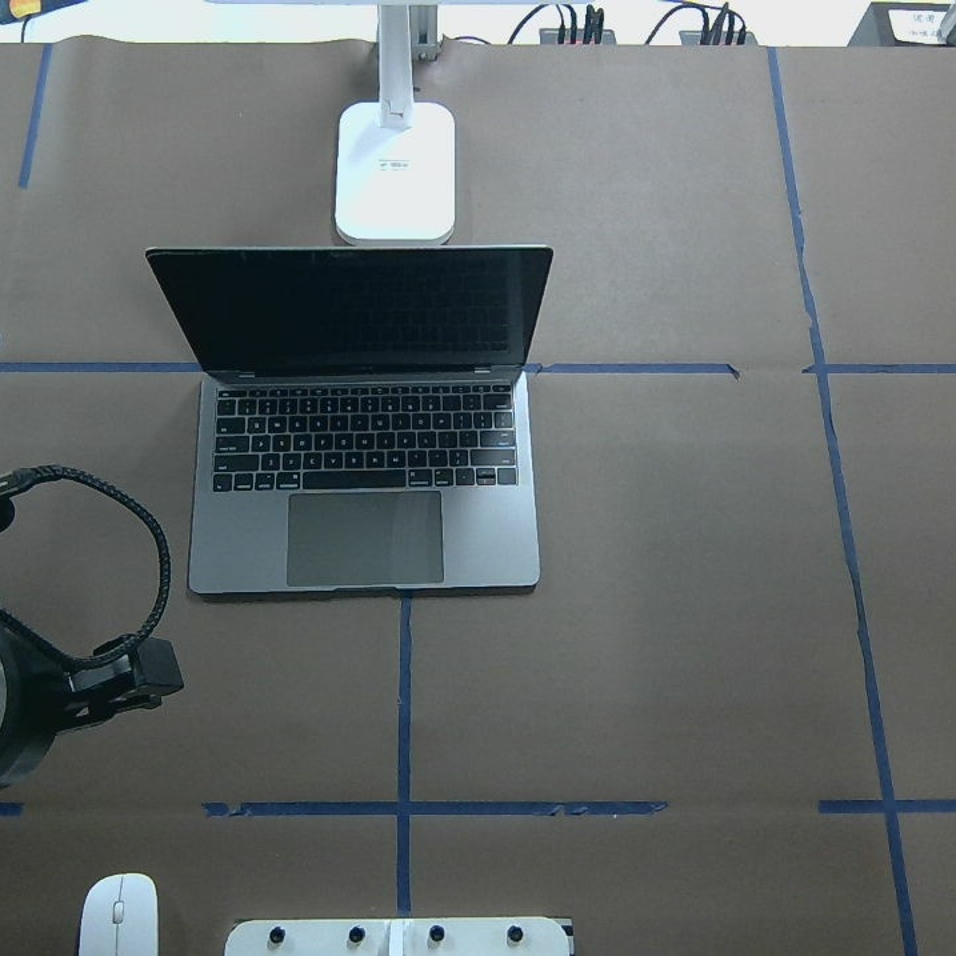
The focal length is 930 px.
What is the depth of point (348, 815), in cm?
75.7
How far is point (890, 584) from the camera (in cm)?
82.6
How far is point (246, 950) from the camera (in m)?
0.71
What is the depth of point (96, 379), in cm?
89.0
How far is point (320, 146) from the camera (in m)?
0.99
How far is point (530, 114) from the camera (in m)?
1.01
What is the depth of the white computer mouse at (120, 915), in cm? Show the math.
Opposite edges: (80, 915), (159, 915)
Real size ≈ 5.9 cm
Apparent size = 159 − 80 = 79 px
Distance = focal length × real size ÷ apparent size = 930 × 5.9 ÷ 79 = 69.5 cm
